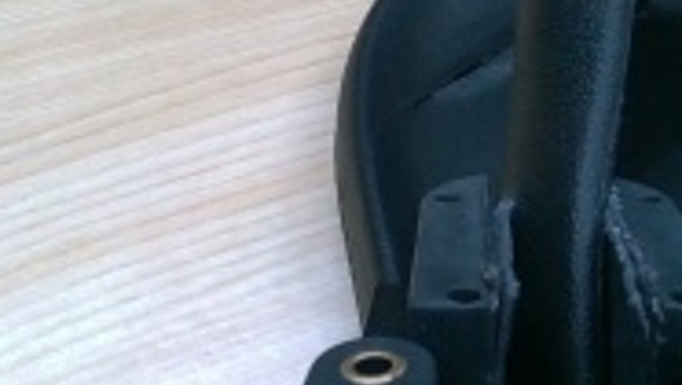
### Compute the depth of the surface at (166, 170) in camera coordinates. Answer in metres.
0.209

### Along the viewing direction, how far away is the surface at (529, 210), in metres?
0.098

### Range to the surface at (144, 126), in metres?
0.222

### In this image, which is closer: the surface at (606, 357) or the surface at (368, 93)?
surface at (606, 357)

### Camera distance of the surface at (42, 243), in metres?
0.197

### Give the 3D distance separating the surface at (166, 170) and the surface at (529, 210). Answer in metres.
0.130

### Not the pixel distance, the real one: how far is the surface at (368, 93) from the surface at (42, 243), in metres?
0.084

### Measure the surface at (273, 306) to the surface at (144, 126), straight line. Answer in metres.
0.074

